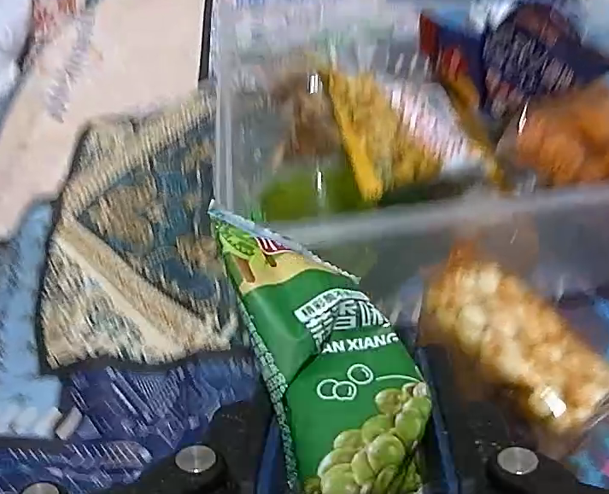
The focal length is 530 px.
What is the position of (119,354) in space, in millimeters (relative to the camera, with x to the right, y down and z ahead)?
(-80, 46, 213)

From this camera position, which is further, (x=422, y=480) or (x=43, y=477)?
(x=43, y=477)

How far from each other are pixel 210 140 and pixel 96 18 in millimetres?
203

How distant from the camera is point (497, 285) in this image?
0.17m

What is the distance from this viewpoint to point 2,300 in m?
0.25

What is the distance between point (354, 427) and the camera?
0.274ft

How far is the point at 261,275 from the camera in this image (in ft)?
0.34

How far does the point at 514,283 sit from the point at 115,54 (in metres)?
0.34

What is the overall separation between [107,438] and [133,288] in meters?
0.07

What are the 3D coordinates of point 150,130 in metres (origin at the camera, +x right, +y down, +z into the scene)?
(-0.097, -0.072, 0.312)

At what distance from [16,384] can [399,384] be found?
0.20 metres

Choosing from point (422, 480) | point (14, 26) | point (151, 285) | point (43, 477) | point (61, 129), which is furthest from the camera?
point (14, 26)

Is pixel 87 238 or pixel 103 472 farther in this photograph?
pixel 87 238

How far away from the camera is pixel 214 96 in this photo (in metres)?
0.32

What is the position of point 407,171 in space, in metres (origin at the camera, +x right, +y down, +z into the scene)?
(0.036, -0.027, 0.182)

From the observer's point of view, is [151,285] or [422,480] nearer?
[422,480]

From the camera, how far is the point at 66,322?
22.0 centimetres

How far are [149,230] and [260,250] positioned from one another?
0.17 meters

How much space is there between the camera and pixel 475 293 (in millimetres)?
172

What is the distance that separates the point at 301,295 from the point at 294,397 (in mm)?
21

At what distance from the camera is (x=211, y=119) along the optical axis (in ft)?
1.01

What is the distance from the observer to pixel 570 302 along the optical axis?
216 mm

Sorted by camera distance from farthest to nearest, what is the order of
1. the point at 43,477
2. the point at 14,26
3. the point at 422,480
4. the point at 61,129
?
1. the point at 14,26
2. the point at 61,129
3. the point at 43,477
4. the point at 422,480
